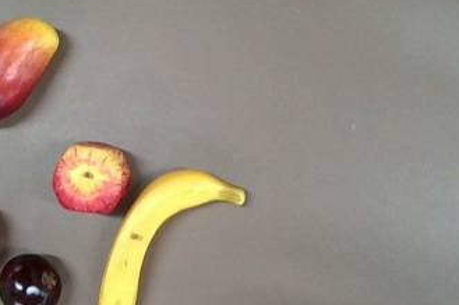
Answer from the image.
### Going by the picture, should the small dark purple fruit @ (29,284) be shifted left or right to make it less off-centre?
right

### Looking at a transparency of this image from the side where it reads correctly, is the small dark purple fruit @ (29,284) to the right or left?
left

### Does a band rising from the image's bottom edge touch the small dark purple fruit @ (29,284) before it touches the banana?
yes

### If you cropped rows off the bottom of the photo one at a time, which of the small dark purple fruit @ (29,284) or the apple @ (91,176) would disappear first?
the small dark purple fruit

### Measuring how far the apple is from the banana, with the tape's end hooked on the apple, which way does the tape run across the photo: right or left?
right

